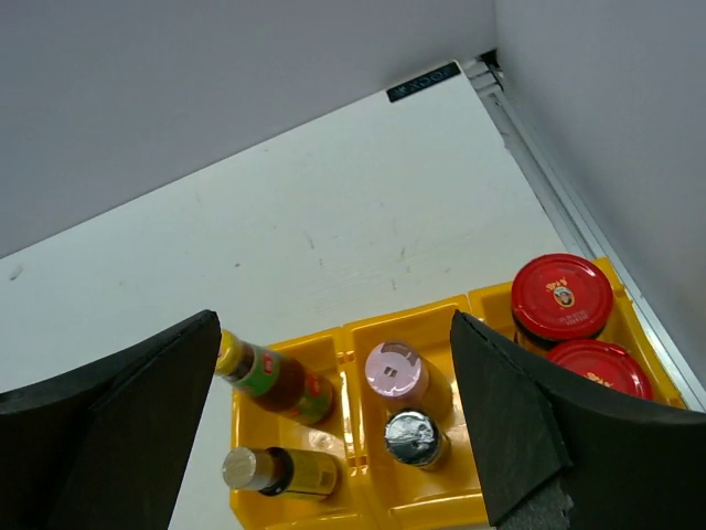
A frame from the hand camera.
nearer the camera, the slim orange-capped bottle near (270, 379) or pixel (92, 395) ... Pixel (92, 395).
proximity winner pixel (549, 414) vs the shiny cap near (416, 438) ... Pixel (549, 414).
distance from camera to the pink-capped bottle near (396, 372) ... 0.343 m.
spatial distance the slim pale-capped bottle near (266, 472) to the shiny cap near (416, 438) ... 0.112 m.
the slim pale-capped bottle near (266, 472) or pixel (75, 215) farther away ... Pixel (75, 215).
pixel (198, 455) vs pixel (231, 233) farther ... Pixel (231, 233).
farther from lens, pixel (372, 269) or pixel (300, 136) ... Pixel (300, 136).
